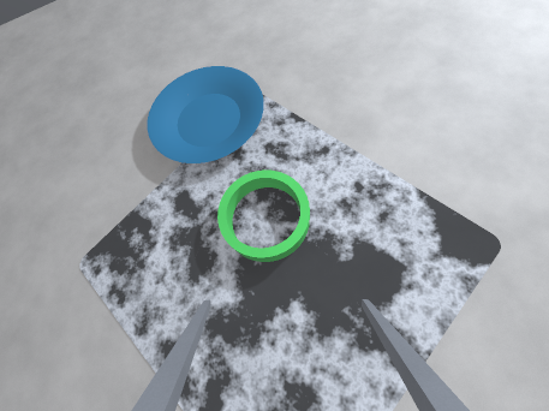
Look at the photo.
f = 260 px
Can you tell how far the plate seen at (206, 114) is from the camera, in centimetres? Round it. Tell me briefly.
In camera coordinates, the plate seen at (206, 114) has a depth of 35 centimetres.

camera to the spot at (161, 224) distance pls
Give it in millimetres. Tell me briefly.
Along the camera's viewing axis, the spot at (161, 224) is 299 millimetres out.

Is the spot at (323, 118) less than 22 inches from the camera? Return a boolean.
true

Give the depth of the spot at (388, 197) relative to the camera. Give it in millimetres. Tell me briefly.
The spot at (388, 197) has a depth from the camera of 281 millimetres.

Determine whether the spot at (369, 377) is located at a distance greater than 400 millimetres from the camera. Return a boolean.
false

